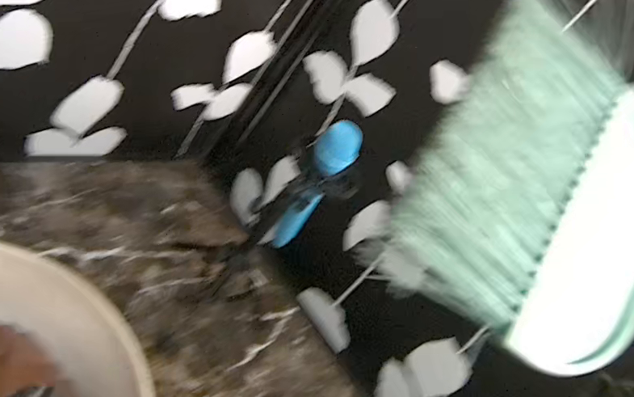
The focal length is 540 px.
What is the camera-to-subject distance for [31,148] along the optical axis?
0.726 meters

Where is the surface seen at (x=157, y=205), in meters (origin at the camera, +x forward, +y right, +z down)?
(0.802, -0.229, 0.004)

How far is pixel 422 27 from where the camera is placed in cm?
82.5

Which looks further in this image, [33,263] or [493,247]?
[33,263]

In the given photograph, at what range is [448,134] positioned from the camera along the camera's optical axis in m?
0.212

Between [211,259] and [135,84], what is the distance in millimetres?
255

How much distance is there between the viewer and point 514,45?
0.213 m

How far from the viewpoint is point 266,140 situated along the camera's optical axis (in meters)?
0.984

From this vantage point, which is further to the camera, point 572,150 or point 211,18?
point 211,18

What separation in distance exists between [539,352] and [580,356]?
0.021 m

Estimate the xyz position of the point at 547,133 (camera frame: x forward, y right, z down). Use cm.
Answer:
(22.1, 9.5, -2.6)

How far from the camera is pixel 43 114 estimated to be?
69.7 cm

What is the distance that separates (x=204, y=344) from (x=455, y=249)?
0.524m

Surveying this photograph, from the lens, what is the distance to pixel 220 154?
3.337 feet

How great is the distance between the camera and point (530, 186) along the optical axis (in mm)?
219

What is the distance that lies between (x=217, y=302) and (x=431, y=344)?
0.327 m

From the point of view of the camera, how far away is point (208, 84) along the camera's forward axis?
872mm

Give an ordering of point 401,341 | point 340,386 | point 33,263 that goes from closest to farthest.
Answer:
point 33,263 → point 340,386 → point 401,341

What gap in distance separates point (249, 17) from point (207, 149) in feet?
0.916

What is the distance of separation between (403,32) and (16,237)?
59.1 cm

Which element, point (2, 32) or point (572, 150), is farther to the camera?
point (2, 32)

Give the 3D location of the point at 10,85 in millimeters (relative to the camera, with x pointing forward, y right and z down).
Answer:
(634, -360, -128)

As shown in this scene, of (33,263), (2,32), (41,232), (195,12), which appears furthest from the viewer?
(195,12)
